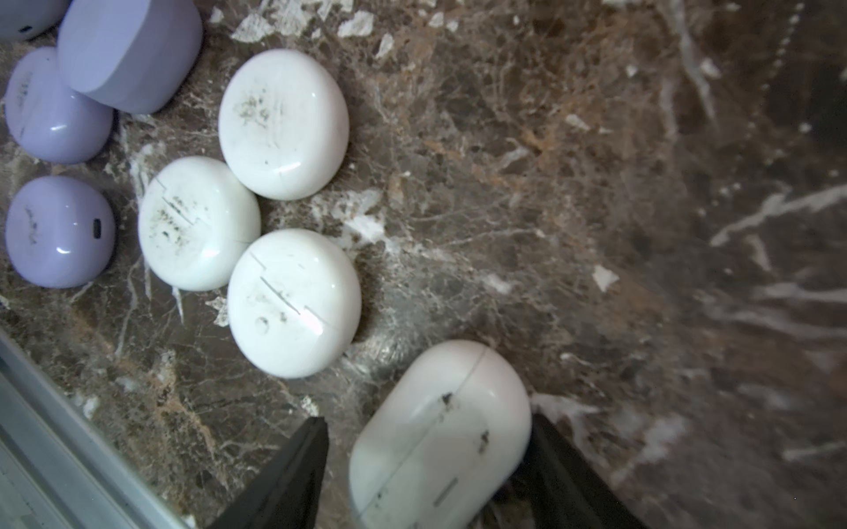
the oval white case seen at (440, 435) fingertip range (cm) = 1.6
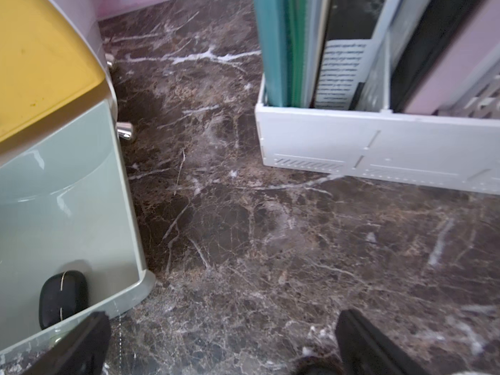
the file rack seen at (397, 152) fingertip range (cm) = 17.2
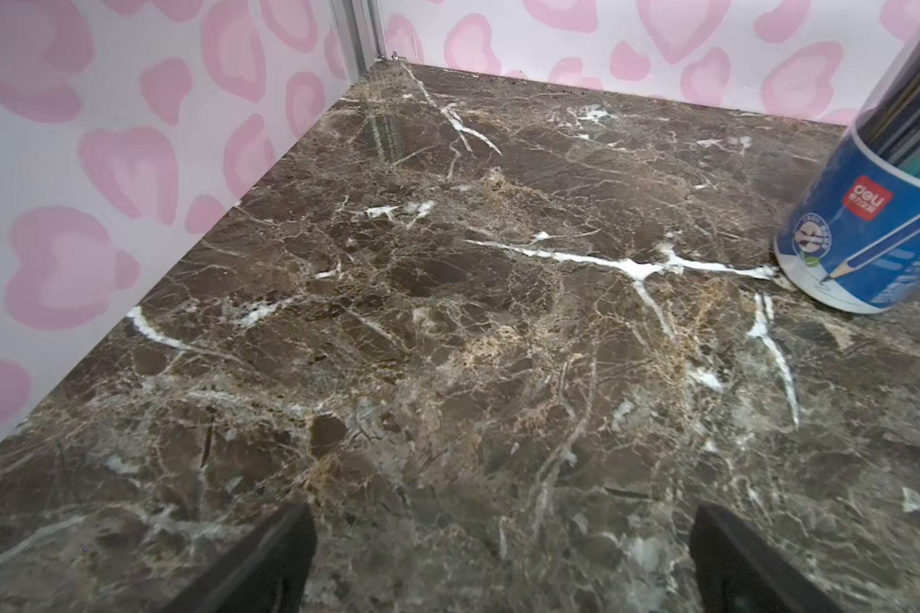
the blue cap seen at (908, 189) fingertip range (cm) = 20.5
